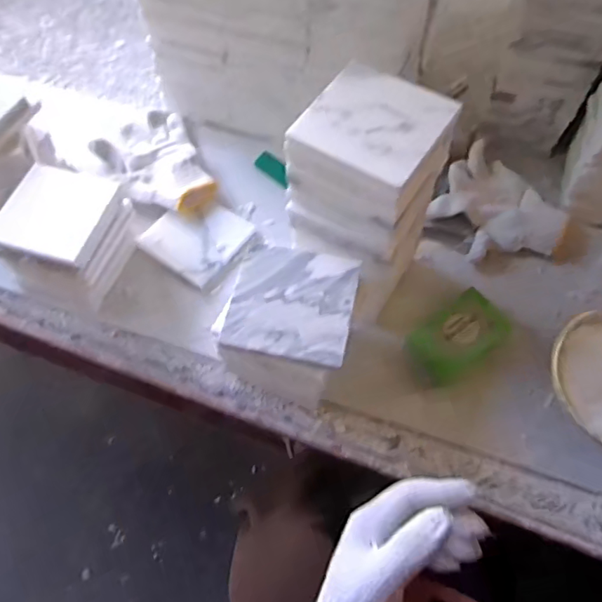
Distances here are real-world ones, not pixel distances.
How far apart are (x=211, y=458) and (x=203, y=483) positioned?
2.47 inches

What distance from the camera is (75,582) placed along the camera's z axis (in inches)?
48.62

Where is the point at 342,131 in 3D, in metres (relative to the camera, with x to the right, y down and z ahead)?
(0.032, -0.130, 0.424)

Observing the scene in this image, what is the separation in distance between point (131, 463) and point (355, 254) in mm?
1081

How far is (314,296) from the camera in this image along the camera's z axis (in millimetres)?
458

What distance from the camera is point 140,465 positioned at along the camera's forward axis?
4.396 ft

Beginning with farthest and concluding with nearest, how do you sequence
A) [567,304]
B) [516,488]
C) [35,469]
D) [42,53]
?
1. [35,469]
2. [42,53]
3. [567,304]
4. [516,488]

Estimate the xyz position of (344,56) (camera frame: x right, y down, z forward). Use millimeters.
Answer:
(47, -266, 603)

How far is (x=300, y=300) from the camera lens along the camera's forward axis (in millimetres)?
456

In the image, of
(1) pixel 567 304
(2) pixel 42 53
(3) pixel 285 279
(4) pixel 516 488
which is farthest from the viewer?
(2) pixel 42 53

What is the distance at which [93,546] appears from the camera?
1.27 m

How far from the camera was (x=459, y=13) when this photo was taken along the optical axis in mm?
877

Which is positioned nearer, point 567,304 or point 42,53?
point 567,304

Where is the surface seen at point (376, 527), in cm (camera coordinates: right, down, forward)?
(5.5, 16.6, 40.1)

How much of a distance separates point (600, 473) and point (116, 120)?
2.309 feet

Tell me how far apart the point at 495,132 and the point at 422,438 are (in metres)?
0.46

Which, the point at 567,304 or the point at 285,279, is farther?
the point at 567,304

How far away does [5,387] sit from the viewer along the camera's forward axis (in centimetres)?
146.4

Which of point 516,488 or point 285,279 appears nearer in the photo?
point 285,279

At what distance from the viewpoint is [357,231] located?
456 millimetres

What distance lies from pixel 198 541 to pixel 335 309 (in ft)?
3.45

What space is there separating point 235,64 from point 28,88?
1.139 feet

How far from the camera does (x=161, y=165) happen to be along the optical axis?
0.70 metres
